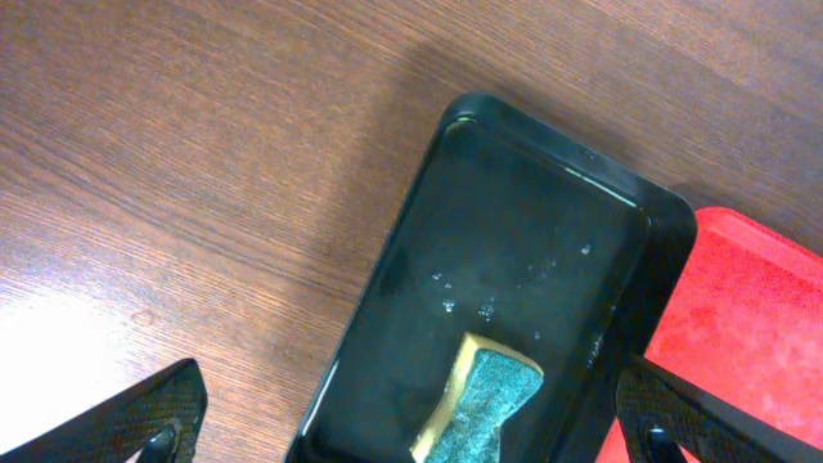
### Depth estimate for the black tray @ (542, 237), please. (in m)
0.298 m

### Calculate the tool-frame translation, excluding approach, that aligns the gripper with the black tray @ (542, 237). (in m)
0.093 m to the right, 0.062 m down

